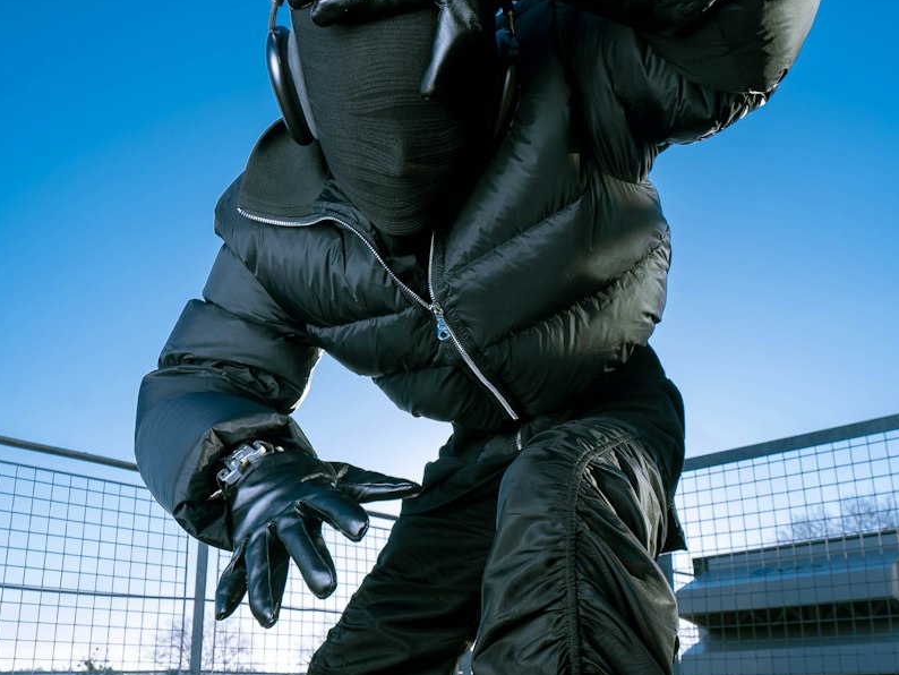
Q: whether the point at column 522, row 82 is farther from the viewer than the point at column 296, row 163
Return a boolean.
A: false
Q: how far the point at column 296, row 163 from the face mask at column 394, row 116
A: They're about 300 millimeters apart.
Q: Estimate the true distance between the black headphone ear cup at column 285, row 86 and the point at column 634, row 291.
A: 390 millimeters or so.
